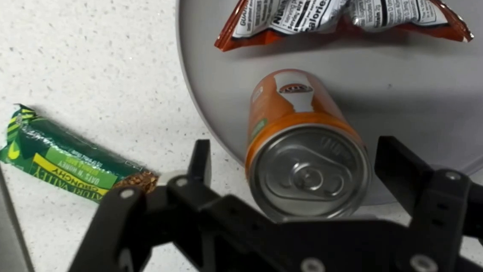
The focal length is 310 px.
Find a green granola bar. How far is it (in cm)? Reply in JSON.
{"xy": [62, 157], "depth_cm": 23.1}
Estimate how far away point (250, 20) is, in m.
0.171
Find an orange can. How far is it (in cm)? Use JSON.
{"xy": [305, 148], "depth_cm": 13.6}
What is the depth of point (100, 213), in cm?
9.9
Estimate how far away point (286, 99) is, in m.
0.162
